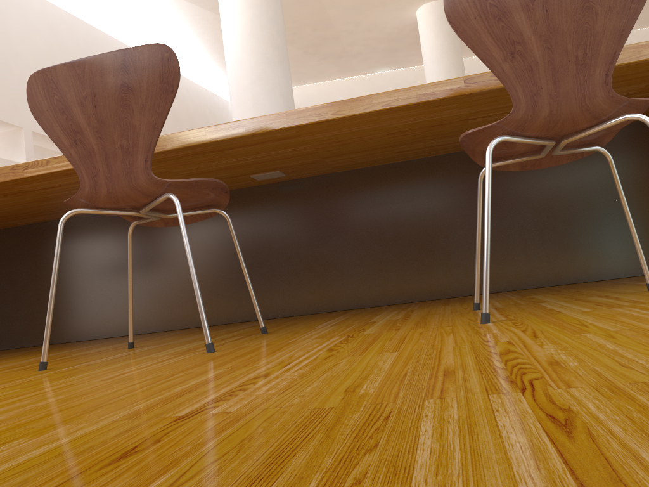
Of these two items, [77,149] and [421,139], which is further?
[421,139]

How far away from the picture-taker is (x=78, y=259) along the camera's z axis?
2518 millimetres

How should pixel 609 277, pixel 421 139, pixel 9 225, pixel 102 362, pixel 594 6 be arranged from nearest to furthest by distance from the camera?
pixel 594 6
pixel 102 362
pixel 421 139
pixel 609 277
pixel 9 225

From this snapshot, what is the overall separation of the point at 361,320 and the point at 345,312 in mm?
505

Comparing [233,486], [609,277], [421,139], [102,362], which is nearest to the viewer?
[233,486]

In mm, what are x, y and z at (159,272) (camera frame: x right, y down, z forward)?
(-714, 127, 2429)

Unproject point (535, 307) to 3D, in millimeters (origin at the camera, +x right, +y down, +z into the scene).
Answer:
(477, 145, 1269)

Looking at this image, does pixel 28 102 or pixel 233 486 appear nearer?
pixel 233 486

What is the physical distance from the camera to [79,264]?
2516 mm

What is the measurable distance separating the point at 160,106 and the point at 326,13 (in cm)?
535

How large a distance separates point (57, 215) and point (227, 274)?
810 mm

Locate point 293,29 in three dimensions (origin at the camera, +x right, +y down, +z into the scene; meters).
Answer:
(-0.35, -2.43, 6.38)

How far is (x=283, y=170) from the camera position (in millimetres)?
2129

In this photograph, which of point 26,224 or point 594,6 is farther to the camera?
point 26,224

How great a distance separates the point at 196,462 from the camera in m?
0.39

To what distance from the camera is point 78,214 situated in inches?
98.3

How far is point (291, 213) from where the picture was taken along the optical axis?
2.31 metres

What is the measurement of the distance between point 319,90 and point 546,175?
637 cm

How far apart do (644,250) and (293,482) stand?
2.07m

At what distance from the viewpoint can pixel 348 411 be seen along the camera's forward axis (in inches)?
18.9

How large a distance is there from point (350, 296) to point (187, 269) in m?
0.71

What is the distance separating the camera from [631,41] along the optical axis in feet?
23.7

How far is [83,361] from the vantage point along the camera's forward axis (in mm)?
1382
